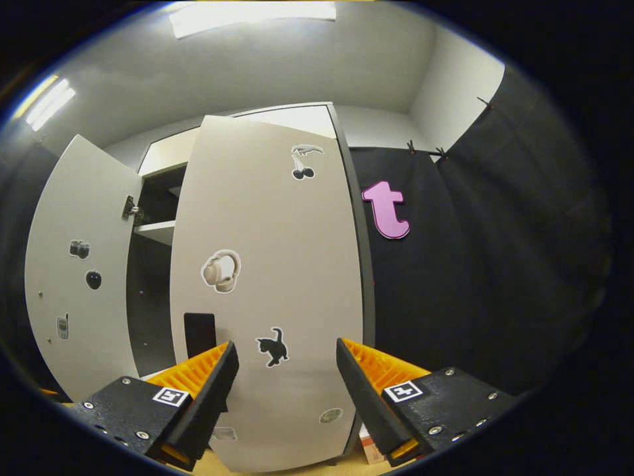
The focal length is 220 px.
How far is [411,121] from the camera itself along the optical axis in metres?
1.640

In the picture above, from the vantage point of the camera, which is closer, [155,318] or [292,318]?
[292,318]

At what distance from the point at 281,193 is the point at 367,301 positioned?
0.229m

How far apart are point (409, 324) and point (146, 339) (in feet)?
2.814

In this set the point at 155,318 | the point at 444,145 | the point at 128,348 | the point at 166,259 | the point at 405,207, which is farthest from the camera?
the point at 444,145

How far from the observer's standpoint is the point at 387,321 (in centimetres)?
70.3

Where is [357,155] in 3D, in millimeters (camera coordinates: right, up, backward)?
(217, 468, -975)

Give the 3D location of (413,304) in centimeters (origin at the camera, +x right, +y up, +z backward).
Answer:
(37.8, -27.9, -71.4)

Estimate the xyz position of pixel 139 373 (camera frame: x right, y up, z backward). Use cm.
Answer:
(-39.9, -36.9, -25.5)

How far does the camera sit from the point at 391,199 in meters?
0.869

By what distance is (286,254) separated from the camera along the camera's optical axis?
29.2cm

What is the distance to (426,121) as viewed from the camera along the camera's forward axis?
4.671ft

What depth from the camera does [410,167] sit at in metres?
0.943

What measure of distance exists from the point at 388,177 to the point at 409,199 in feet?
0.502

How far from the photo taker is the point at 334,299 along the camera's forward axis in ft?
0.949

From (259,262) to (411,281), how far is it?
0.666 m

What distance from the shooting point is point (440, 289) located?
0.721 meters

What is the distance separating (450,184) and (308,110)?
83.4 cm

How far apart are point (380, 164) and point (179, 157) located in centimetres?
86.6

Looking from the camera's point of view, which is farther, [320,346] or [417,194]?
[417,194]

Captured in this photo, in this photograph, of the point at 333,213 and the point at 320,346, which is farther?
the point at 333,213

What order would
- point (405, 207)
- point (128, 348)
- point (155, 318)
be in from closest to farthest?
point (128, 348)
point (155, 318)
point (405, 207)

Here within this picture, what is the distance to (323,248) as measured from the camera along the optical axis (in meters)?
0.308
